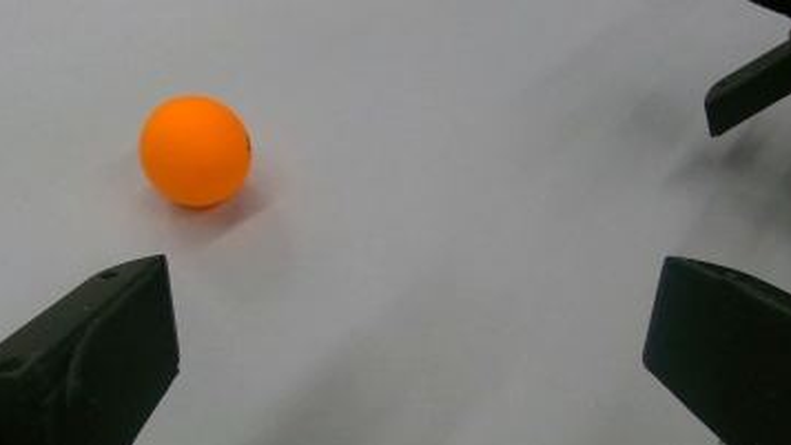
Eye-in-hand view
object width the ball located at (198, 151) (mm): 39
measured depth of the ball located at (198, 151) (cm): 16.7
